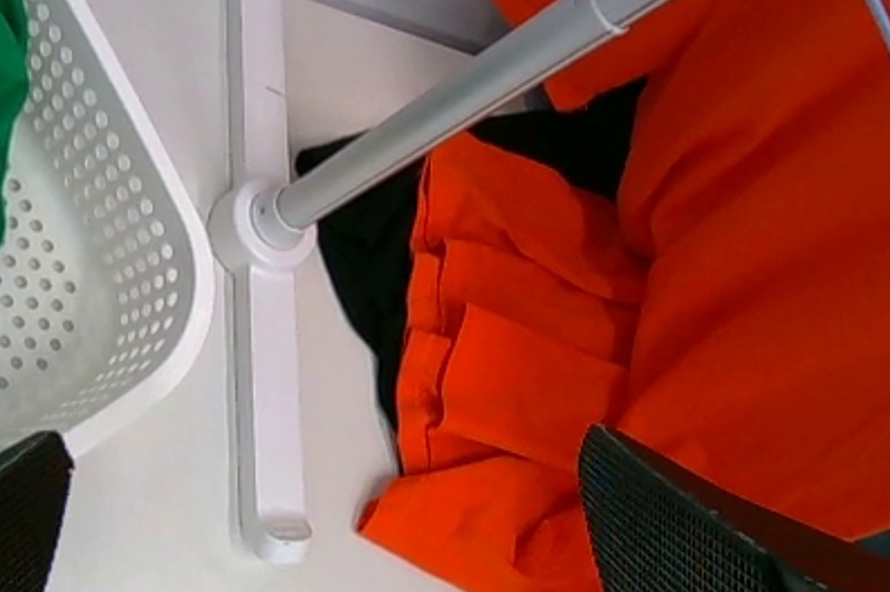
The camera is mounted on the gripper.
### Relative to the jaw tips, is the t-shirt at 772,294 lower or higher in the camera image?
higher

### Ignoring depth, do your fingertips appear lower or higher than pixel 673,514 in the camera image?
higher

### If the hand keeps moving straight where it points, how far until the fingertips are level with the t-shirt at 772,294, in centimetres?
about 25.2 centimetres

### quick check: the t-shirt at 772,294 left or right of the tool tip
right

